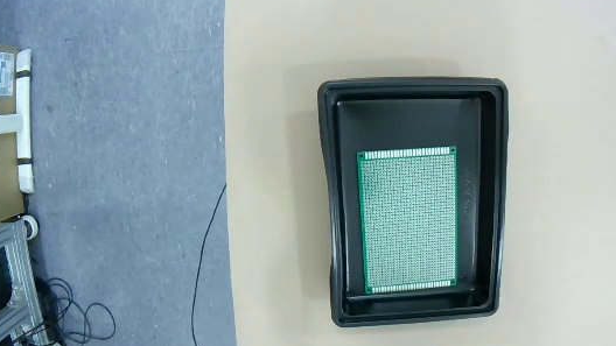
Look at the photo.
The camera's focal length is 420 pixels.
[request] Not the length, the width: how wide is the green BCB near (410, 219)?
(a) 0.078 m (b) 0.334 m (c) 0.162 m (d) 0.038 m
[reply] (a)
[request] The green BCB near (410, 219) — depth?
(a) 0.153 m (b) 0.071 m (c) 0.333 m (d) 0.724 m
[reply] (c)
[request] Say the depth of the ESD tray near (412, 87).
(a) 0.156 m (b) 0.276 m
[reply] (b)
